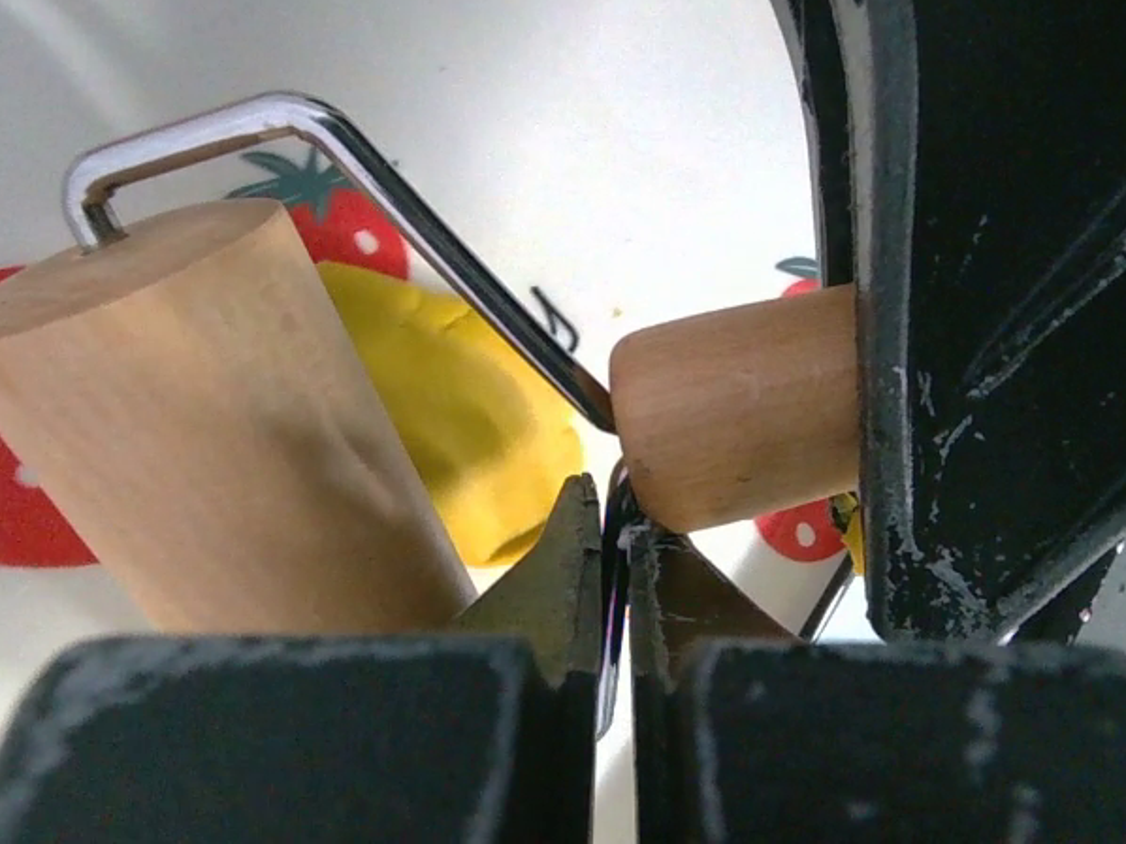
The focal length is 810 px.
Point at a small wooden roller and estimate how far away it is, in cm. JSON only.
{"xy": [185, 430], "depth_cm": 9.2}
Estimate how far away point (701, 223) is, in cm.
18.8
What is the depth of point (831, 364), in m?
0.099
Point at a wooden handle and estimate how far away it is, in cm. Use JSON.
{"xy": [740, 402], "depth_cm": 9.9}
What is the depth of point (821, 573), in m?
0.205
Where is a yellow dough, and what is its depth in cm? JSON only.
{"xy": [456, 402], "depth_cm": 14.8}
